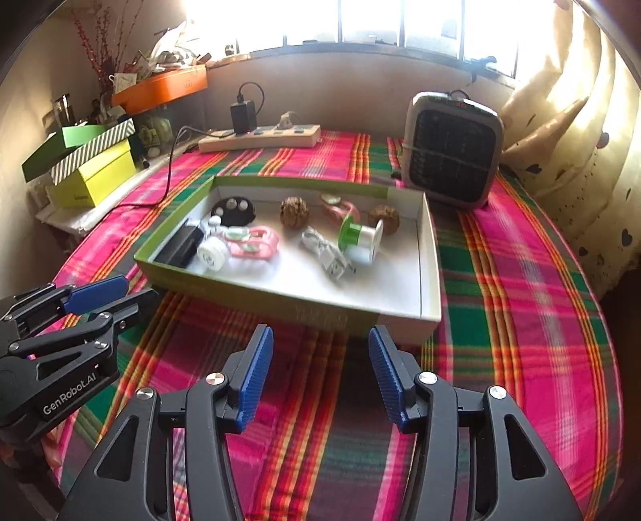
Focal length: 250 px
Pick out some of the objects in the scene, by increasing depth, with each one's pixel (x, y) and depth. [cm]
- green shallow box: [400, 291]; 18.4 cm
- white round cap: [212, 252]; 18.5 cm
- green and white spool: [361, 243]; 19.2 cm
- white USB cable: [334, 262]; 19.2 cm
- pink plastic clip: [261, 242]; 20.1 cm
- gray portable heater: [452, 146]; 21.6 cm
- pink plastic clip: [335, 209]; 22.5 cm
- orange box: [154, 91]; 35.8 cm
- white power strip: [300, 136]; 39.6 cm
- black power adapter: [244, 114]; 39.8 cm

